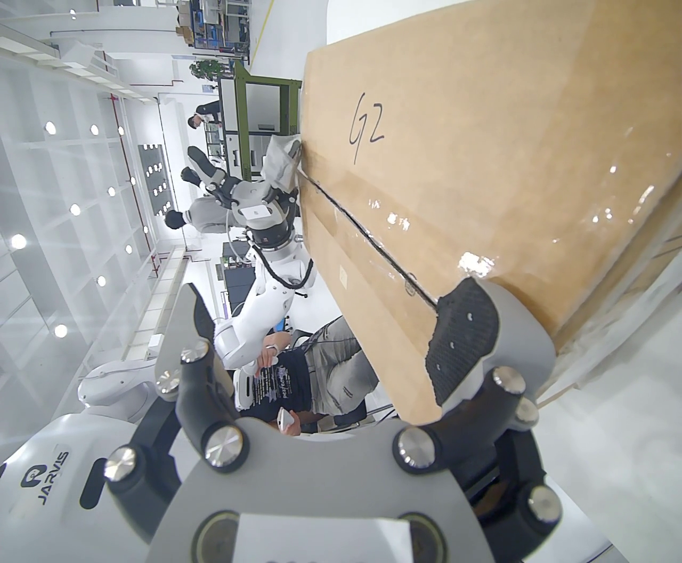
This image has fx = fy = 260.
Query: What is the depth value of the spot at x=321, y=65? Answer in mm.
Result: 226
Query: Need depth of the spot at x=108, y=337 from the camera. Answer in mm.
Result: 4546
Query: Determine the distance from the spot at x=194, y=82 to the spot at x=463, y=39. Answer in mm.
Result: 6960
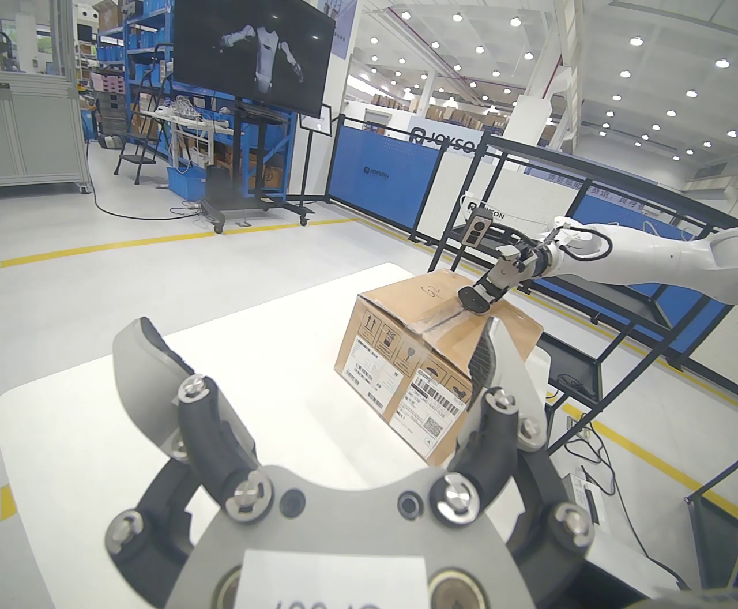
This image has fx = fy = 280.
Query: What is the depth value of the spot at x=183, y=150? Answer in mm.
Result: 2687
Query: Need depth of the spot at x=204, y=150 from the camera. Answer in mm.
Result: 2696
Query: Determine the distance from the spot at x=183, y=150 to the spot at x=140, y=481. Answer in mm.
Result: 3342
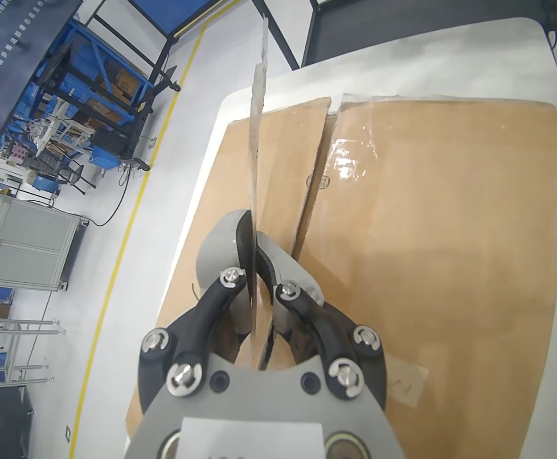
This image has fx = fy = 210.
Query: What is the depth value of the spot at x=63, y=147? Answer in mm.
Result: 2321
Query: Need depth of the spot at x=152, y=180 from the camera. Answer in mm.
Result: 1935
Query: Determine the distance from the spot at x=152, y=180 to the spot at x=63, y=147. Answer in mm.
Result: 1590
